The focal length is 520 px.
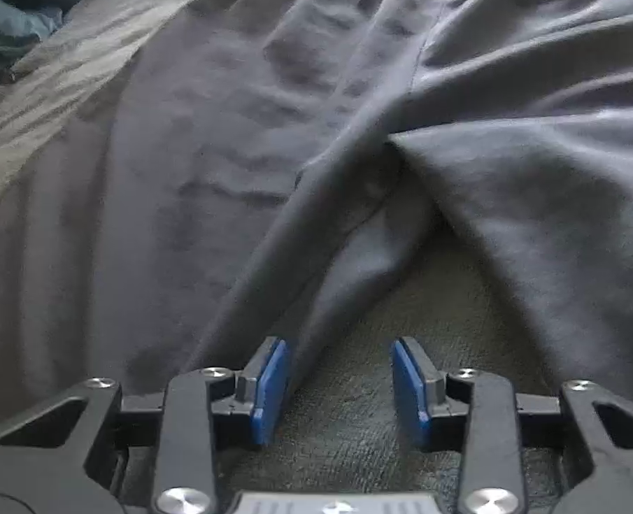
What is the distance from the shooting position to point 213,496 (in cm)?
6.4

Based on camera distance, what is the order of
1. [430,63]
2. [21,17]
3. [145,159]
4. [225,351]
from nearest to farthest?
[225,351], [430,63], [145,159], [21,17]

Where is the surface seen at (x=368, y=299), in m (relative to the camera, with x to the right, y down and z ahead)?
(0.018, 0.015, 0.179)

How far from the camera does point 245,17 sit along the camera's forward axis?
375 millimetres

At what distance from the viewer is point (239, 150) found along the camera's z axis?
25.0 cm

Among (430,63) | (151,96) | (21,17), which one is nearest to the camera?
(430,63)

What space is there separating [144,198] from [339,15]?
0.18 m

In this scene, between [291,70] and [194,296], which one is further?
[291,70]

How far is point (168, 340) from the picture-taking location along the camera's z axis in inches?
7.45

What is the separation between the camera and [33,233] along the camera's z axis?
0.901ft

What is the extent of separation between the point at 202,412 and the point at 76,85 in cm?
45.0

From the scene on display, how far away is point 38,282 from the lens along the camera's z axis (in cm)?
24.4

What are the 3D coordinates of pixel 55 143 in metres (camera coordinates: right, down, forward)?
(-0.195, -0.083, 0.348)

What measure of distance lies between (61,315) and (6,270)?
7.6 centimetres

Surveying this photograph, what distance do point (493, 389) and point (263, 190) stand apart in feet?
0.50

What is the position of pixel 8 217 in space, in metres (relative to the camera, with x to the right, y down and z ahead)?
(-0.204, -0.024, 0.301)

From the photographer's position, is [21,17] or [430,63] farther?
[21,17]

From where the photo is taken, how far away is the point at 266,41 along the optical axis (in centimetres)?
33.6

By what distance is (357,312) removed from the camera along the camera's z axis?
0.18 metres

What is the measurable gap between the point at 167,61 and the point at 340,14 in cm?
14.5

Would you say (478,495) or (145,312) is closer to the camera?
(478,495)

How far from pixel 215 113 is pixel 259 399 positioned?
0.738 ft

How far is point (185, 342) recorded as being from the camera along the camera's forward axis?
0.18m
